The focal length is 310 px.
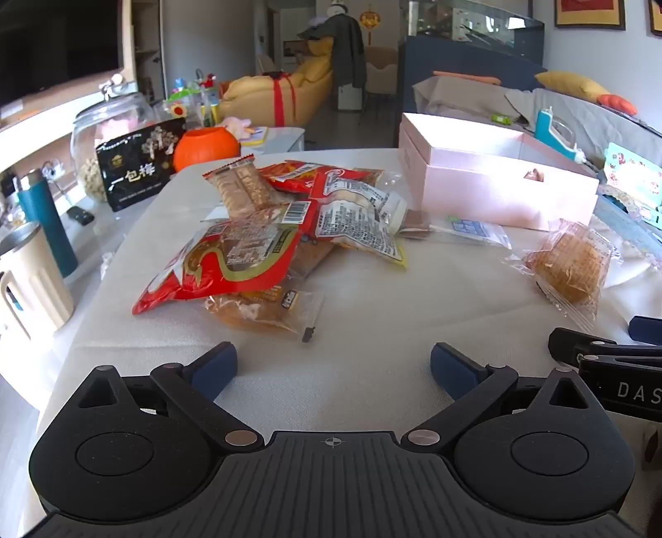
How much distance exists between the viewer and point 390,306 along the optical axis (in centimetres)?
18.5

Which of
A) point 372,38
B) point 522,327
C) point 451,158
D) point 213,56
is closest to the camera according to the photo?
point 522,327

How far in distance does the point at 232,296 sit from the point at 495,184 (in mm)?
234

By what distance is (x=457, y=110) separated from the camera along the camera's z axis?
141.1 centimetres

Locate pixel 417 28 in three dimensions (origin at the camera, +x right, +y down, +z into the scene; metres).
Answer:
(0.543, -1.552, 1.459)

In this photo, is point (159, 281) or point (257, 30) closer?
point (159, 281)

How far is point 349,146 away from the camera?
2.292m

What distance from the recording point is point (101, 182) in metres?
0.558

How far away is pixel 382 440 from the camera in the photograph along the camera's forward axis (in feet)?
0.195

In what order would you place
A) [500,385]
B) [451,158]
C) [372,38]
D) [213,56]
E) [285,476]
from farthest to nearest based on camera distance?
1. [372,38]
2. [213,56]
3. [451,158]
4. [500,385]
5. [285,476]

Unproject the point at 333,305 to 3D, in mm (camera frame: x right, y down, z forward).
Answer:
(1, 19, 187)

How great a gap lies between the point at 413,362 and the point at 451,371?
0.119 feet

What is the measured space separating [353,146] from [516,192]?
2242 mm

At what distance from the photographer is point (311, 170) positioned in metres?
0.285

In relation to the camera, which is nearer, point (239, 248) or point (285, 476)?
point (285, 476)

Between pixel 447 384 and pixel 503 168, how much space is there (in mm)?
207

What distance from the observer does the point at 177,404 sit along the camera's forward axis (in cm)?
6.9

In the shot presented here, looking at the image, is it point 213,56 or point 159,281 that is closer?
point 159,281

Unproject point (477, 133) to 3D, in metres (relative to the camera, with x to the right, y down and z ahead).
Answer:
(0.211, -0.204, 0.382)

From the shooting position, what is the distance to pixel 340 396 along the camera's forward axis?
5.43 inches

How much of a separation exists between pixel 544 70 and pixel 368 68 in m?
1.754

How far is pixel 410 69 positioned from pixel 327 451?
2016 mm

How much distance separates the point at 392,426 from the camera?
0.409 feet
